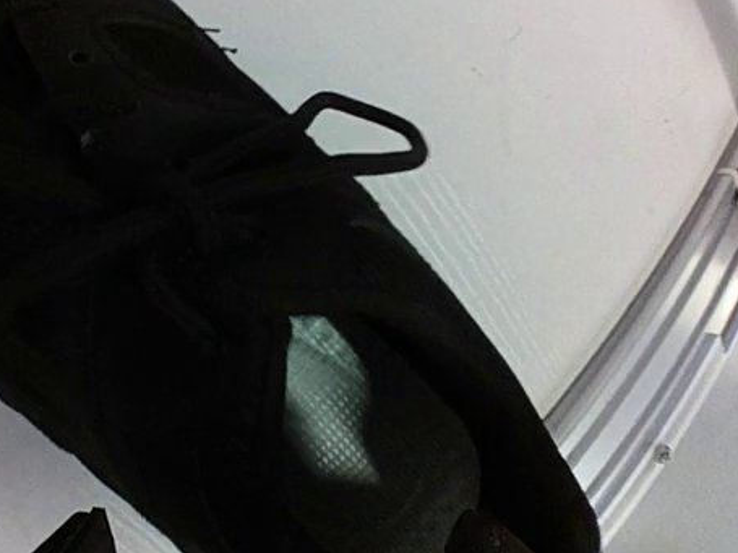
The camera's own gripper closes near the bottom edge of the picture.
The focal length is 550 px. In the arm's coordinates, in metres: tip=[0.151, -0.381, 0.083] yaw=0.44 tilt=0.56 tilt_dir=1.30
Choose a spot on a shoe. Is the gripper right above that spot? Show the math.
Shoe: pixel (124, 240)
Going straight down, the gripper lands at: (288, 537)
Offset right in the picture ≈ -0.027 m
Offset up in the picture ≈ 0.055 m
Picture right, in the arm's axes = (cos(yaw), sin(yaw)) = (cos(0.44), sin(0.44)) = (0.905, 0.426)
Picture up, in the arm's axes = (-sin(yaw), cos(yaw)) = (-0.426, 0.905)
Move = offset right × picture right + offset up × picture up = -0.027 × (0.905, 0.426) + 0.055 × (-0.426, 0.905) = (-0.048, 0.038) m
Target = tip + move = (0.151, -0.381) + (-0.048, 0.038) = (0.103, -0.343) m
Length of the move = √((-0.048)² + 0.038²) = 0.061 m
Lined up (within 0.02 m)? 0.061 ≥ 0.02, so no
